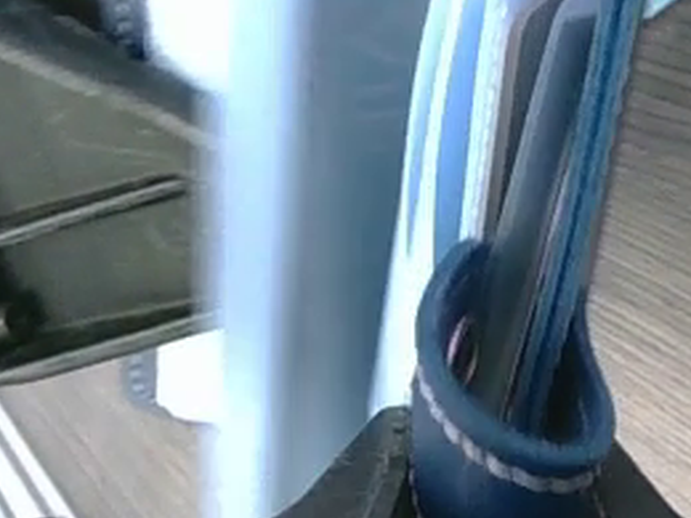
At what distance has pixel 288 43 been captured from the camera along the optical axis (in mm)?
141

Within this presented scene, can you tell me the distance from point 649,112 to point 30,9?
0.497 ft

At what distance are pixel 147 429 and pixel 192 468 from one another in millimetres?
44

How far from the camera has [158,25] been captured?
7.33 inches

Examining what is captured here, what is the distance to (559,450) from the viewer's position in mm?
112

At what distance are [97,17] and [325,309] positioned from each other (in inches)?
3.12

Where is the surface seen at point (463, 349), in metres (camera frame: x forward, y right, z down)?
(0.126, 0.013, 0.010)

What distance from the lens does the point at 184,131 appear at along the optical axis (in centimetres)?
17.9

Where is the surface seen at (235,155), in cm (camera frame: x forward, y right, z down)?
(14.7, -1.3, -1.3)

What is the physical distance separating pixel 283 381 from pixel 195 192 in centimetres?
4.3

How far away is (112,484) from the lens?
0.533 metres

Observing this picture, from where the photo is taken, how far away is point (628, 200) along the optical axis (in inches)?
11.10

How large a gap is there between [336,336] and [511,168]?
0.039m

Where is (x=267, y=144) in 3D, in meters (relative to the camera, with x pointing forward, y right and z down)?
(0.144, -0.009, -0.014)

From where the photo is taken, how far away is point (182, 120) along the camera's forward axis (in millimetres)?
179

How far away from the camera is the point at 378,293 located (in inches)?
6.19

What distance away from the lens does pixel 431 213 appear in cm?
13.6
